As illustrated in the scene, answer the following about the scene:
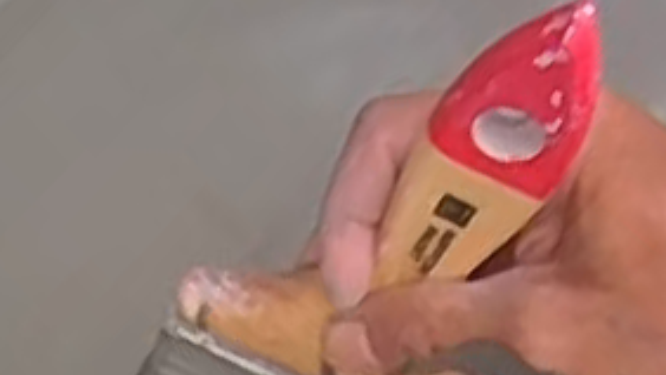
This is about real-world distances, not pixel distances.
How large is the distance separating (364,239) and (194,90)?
31.5 centimetres

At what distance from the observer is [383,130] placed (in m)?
0.330

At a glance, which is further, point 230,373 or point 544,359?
point 230,373

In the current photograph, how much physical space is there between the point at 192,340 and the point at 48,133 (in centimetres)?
26.9

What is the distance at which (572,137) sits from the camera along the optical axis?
0.294 metres

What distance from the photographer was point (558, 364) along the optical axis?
30.9 cm

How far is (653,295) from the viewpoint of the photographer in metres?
0.301

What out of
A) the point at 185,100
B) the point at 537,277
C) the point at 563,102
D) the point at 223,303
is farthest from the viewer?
the point at 185,100

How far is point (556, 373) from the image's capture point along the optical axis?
31.0 centimetres

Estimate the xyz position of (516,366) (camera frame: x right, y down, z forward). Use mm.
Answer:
(41, 41, 318)

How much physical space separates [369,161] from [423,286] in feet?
0.108

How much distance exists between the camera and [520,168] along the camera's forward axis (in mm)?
303

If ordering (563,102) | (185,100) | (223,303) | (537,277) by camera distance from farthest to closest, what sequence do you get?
(185,100)
(223,303)
(537,277)
(563,102)

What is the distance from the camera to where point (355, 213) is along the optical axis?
33.5 centimetres

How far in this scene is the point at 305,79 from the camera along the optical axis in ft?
2.108

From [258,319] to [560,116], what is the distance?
4.76 inches

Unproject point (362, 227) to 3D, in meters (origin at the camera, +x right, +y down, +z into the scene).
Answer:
(0.007, 0.010, 0.336)

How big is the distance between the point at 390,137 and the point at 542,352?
6.1cm

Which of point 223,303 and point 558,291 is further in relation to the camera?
point 223,303

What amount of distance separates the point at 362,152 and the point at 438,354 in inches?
1.99

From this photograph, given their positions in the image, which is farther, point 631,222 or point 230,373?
point 230,373

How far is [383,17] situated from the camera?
65.7 centimetres

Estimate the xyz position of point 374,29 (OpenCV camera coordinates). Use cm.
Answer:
(1.9, -7.2, 65.2)
